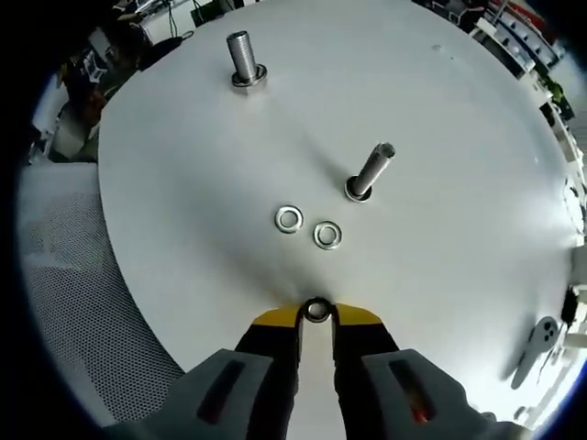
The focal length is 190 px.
gripper aperture needed for the washer seen at (x=286, y=210)? Roughly is fine. 18 millimetres
Camera distance of the washer seen at (x=286, y=210)? Roughly is fine. 128 millimetres
